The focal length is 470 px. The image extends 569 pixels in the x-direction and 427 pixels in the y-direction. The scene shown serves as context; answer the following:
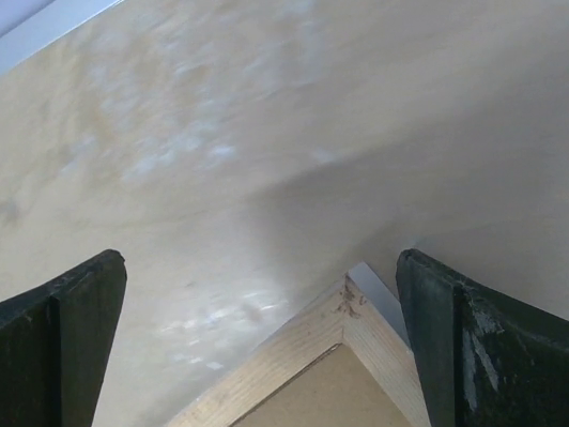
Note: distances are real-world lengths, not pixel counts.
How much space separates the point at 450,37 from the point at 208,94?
90 millimetres

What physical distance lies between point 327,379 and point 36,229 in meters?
0.163

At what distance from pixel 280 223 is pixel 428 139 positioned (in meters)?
0.059

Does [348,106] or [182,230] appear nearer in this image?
[348,106]

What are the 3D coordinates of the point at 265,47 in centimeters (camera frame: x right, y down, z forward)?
(-0.7, -6.1, 17.0)

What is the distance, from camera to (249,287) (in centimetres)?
18.1

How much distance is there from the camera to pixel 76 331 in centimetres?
10.9

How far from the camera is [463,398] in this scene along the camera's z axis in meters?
0.103

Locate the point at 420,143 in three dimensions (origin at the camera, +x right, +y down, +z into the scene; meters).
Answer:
(0.043, -0.022, 0.150)

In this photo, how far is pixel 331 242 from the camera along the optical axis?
0.543 feet

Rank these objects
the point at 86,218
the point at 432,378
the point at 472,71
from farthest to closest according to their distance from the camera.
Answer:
the point at 86,218 > the point at 472,71 > the point at 432,378

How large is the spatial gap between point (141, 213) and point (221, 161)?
0.047 metres

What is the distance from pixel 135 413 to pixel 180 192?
0.351ft

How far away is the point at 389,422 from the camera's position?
0.163 m

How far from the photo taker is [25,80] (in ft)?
0.742

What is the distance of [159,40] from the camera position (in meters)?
0.189

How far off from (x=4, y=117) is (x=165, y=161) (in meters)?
0.108

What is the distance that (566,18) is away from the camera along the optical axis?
131mm

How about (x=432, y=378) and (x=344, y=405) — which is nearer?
(x=432, y=378)

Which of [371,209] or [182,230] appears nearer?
[371,209]

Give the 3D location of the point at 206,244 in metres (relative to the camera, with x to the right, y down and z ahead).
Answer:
(-0.032, 0.013, 0.188)

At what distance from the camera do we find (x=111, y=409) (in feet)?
0.717

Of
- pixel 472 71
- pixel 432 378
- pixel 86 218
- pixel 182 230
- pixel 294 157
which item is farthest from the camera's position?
pixel 86 218
